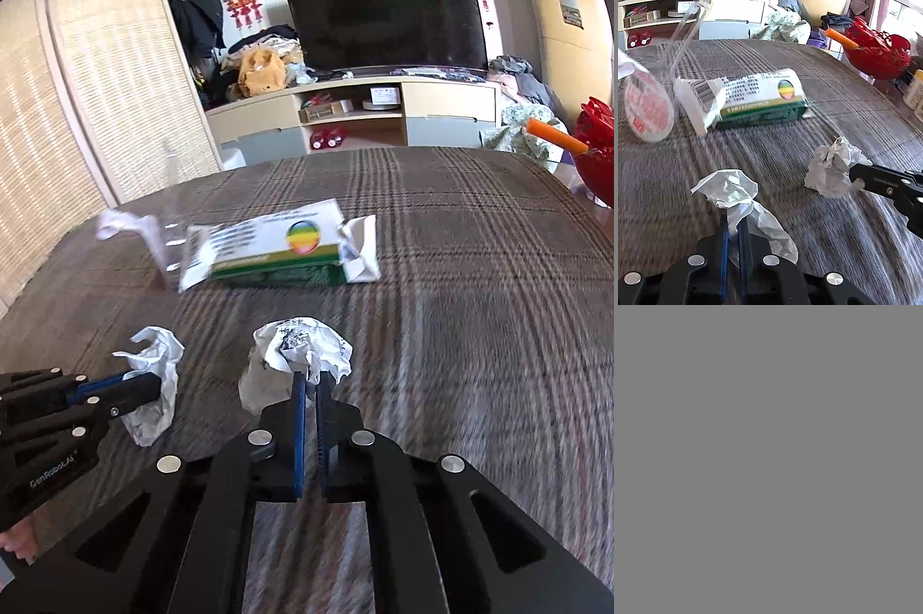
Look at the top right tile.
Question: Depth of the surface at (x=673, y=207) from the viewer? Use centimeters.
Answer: Approx. 12.1 cm.

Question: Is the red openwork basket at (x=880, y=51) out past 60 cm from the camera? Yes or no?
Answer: No.

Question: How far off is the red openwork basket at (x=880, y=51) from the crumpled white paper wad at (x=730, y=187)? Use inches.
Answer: Approx. 19.1 in.

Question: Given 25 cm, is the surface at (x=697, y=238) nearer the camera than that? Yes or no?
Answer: Yes.

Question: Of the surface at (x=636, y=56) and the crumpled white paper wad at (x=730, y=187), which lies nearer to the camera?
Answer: The crumpled white paper wad at (x=730, y=187).

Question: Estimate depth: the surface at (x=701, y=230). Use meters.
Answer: Approx. 0.116 m.

